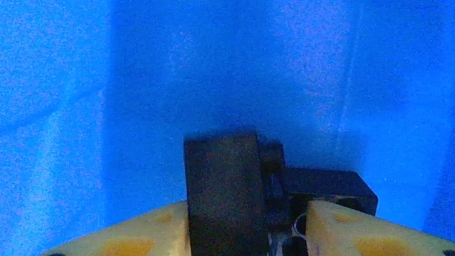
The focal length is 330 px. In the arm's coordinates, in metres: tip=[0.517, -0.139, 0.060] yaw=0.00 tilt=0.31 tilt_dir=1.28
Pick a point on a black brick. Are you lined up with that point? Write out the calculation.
Black brick: at (224, 198)
Going straight down, the gripper lands at: (251, 218)
Gap right in the picture ≈ -0.007 m
Gap up in the picture ≈ 0.012 m
Picture right, in the arm's axes = (cos(yaw), sin(yaw)) = (cos(0.00), sin(0.00)) = (1.000, 0.000)
Picture up, in the arm's axes = (-sin(yaw), cos(yaw)) = (0.000, 1.000)
Move = gap right × picture right + gap up × picture up = -0.007 × (1.000, 0.000) + 0.012 × (0.000, 1.000) = (-0.007, 0.012) m
Goal = tip + move = (0.517, -0.139) + (-0.007, 0.012) = (0.510, -0.127) m
Distance to move = √((-0.007)² + 0.012²) = 0.014 m
Lined up (within 0.02 m)? 0.014 < 0.02, so yes
